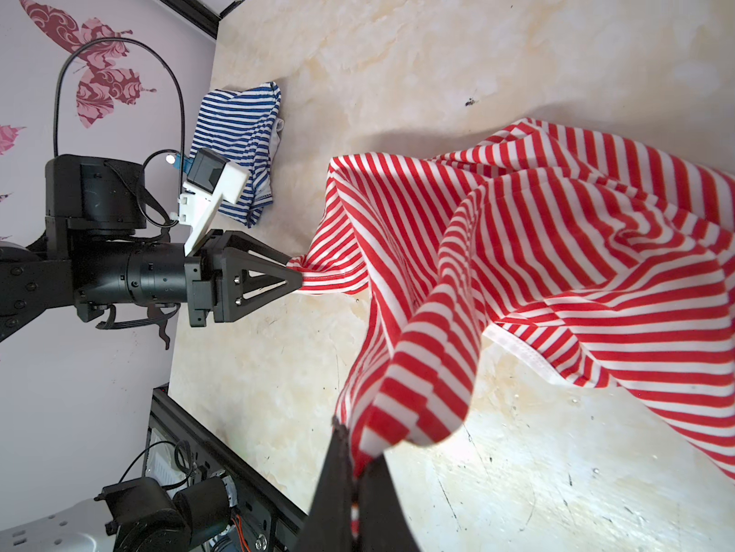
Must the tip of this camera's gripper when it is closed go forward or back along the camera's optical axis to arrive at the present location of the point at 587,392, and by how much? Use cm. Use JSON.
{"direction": "forward", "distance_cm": 11.6}

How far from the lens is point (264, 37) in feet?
1.610

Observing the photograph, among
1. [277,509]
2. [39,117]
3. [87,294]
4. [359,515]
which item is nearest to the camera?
[359,515]

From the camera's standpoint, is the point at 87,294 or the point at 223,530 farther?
the point at 223,530

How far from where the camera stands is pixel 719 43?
186 millimetres

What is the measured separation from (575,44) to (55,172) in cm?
42.1

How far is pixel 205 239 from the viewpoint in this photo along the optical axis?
294mm

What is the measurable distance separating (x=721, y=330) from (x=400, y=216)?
0.199 meters

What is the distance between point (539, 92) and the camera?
242mm

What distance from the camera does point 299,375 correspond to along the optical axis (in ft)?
1.233

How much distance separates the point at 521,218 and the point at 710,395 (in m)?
0.126

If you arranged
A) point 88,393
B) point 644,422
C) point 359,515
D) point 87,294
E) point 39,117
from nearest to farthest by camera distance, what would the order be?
point 359,515, point 644,422, point 87,294, point 39,117, point 88,393

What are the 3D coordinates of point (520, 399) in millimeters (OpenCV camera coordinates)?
(112, 85, 235)

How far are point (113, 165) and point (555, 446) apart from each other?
0.412 m

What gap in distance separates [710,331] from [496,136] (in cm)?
16.8

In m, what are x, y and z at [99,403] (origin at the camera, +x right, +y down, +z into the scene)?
(-0.494, 0.219, 0.558)

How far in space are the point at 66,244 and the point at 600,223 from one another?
0.399 m

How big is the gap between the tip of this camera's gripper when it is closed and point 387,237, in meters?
0.174

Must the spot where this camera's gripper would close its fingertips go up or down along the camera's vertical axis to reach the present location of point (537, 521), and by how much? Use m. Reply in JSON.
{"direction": "down", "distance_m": 0.111}

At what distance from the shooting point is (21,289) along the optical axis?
226 mm

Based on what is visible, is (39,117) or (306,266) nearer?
(306,266)

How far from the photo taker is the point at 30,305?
23.1cm

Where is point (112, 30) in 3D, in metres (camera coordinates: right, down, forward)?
(-0.455, -0.411, 0.516)

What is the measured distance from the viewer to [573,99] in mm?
228

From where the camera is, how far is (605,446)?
0.205 metres

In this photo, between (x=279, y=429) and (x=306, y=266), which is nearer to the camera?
(x=306, y=266)

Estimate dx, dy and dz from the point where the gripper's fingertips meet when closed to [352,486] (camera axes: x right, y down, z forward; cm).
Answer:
(0.1, -0.2, -2.5)
